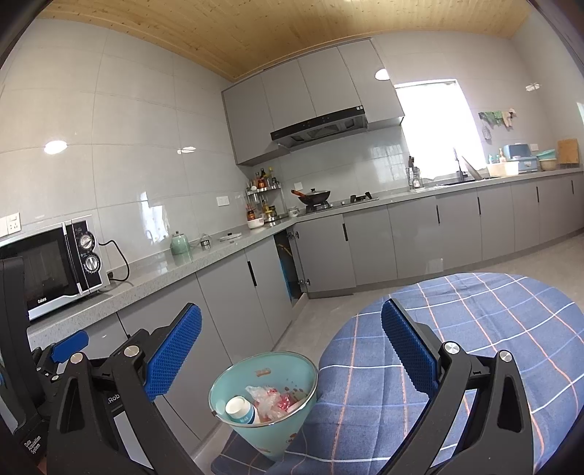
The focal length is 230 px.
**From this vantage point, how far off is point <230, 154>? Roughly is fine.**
roughly 7 feet

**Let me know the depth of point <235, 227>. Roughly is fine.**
roughly 7 feet

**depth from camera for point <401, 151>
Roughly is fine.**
roughly 7 feet

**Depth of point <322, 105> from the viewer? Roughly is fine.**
roughly 6 feet

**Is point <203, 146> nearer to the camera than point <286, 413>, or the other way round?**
point <286, 413>

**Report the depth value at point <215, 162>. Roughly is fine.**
roughly 6 feet

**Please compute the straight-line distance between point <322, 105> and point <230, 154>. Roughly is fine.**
roughly 4 feet

